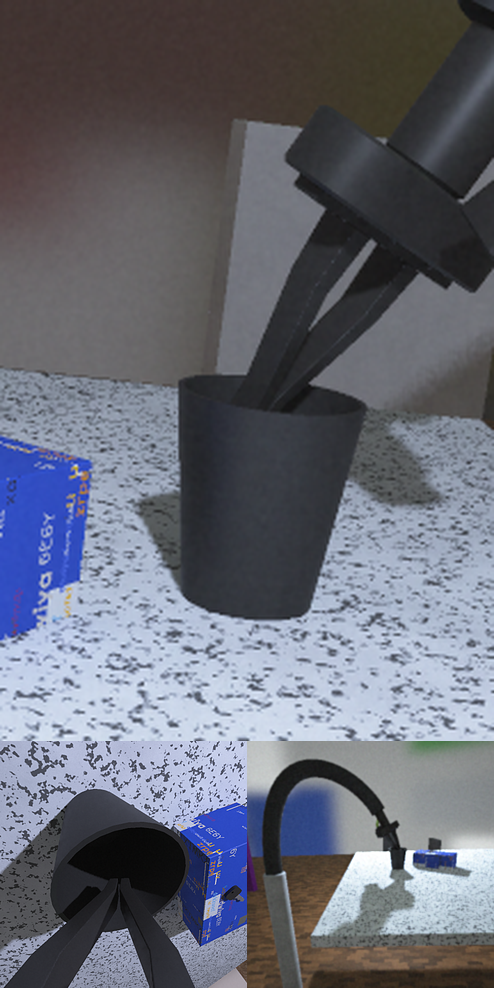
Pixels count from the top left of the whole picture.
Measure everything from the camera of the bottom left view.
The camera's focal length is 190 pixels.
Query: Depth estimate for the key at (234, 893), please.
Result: About 0.223 m
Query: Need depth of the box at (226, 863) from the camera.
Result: About 0.187 m
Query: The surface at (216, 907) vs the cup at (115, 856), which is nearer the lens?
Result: The cup at (115, 856)
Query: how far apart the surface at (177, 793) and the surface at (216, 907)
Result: About 0.149 m
